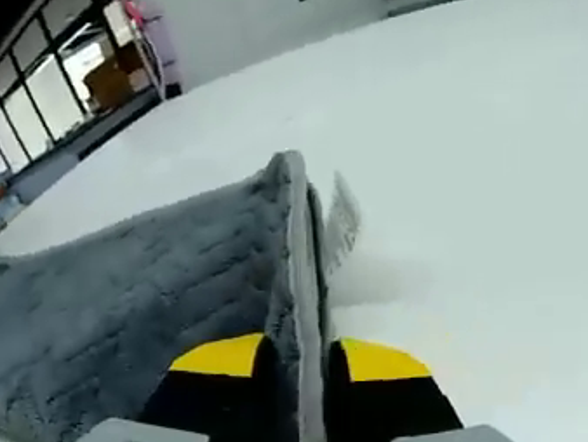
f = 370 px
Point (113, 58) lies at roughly 2.718 meters from the camera.
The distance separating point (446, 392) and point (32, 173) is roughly 2.805 meters.
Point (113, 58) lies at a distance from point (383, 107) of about 3.196 meters.
